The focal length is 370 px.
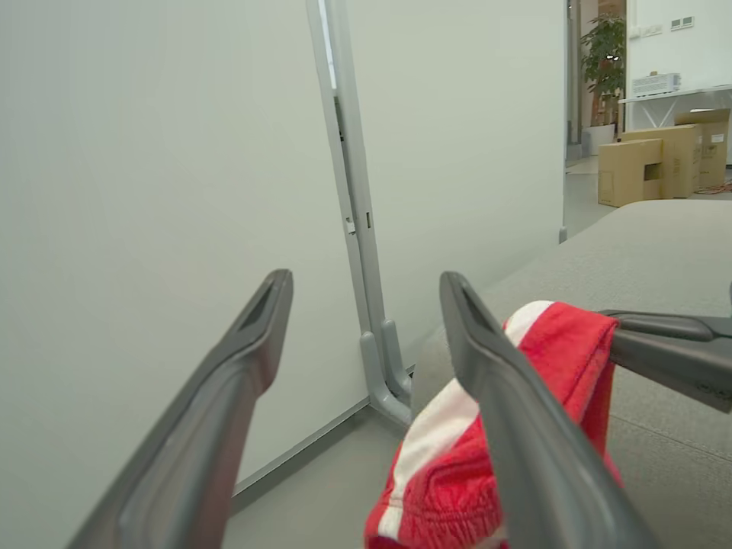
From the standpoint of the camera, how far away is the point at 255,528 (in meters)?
0.668

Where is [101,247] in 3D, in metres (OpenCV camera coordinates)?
(-0.379, -0.040, 0.514)

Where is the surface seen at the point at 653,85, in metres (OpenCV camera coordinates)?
(2.354, -1.546, 3.024)

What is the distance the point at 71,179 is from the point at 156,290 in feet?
0.625

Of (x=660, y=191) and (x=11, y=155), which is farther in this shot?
(x=660, y=191)

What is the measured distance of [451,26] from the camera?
2.865 feet

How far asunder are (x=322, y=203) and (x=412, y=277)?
321mm

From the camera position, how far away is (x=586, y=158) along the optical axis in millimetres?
4273

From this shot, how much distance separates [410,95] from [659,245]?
611mm

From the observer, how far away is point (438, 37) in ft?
2.807

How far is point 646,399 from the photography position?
0.390m

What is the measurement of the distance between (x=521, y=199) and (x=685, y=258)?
57.5cm

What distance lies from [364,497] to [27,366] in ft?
2.008

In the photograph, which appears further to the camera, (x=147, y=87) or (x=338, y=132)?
(x=338, y=132)

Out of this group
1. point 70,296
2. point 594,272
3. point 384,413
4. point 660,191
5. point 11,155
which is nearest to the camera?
point 11,155

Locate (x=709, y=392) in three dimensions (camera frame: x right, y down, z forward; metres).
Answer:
(0.161, 0.055, 0.167)

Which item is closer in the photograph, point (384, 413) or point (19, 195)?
point (19, 195)

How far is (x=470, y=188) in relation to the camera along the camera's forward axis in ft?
3.358

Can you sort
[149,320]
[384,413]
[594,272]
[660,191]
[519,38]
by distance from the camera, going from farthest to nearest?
[660,191] > [519,38] > [384,413] > [594,272] > [149,320]

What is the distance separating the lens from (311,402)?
0.806 meters

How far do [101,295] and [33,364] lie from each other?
0.129m

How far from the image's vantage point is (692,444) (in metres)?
0.344

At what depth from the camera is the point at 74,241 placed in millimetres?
491
